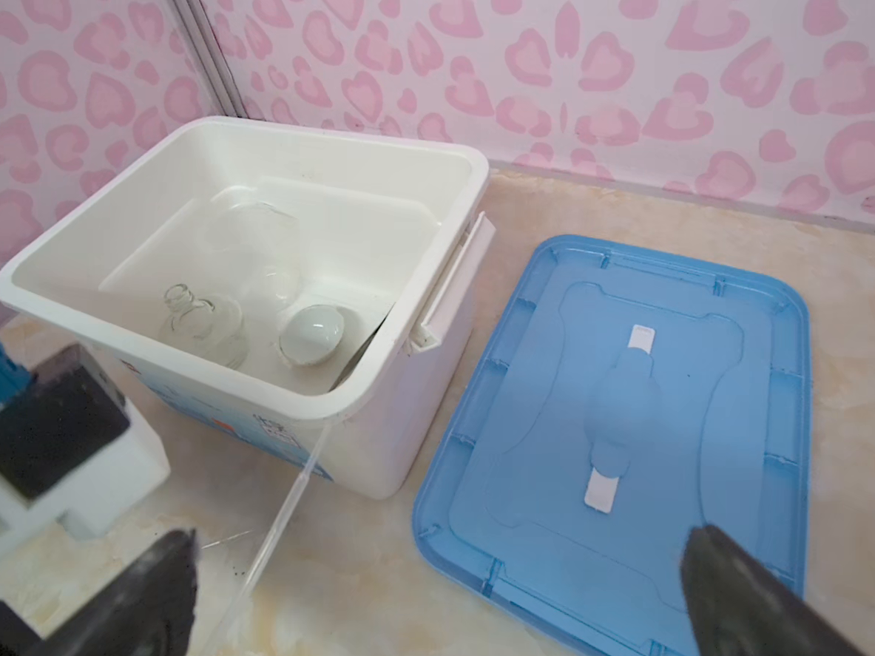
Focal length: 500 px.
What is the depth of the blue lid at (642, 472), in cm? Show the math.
Real size ~ 33.9 cm
Edges: (560, 641), (741, 271)
Size in pixels = sqrt((741 - 560)**2 + (641 - 271)**2) = 412 px
Depth = focal length * real size / size in pixels = 500 * 33.9 / 412 = 41.1 cm
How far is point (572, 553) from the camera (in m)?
0.340
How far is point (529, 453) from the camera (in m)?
0.391
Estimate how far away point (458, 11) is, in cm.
59.2
